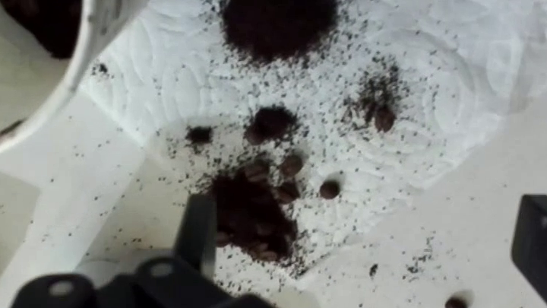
The camera is separated from point (193, 109) by 23.8 cm.
The scene depth at point (443, 142) is 24.1 cm.
Seen from the camera, point (163, 235) lies at a depth of 25.9 cm.
The camera sees point (218, 173) at a depth of 24.8 cm.
Measured from the camera, point (227, 103) is 23.8 cm away.
Of the two, point (30, 94) and point (209, 248), the one nearest the camera is point (209, 248).
The actual distance between point (193, 109) and point (227, 103) is close to 1.5 cm.
